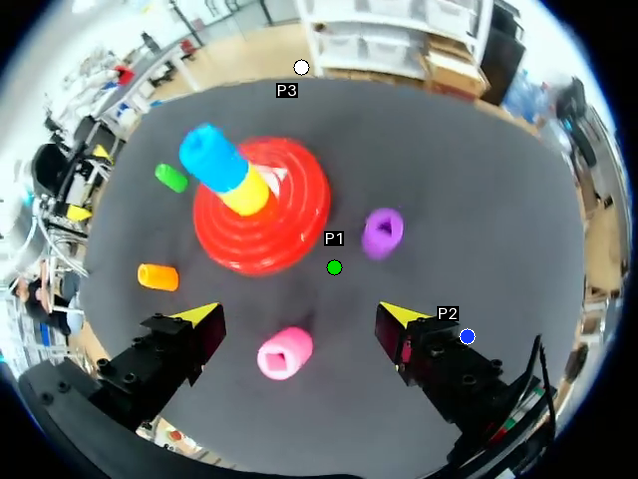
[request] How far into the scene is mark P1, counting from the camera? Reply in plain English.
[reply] 8.3 inches from the camera.
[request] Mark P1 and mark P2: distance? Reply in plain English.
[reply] Looks like 6.8 inches.
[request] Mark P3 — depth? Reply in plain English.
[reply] It's roughly 57.1 inches from the lens.
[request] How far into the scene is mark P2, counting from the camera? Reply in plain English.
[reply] Looks like 6.3 inches.
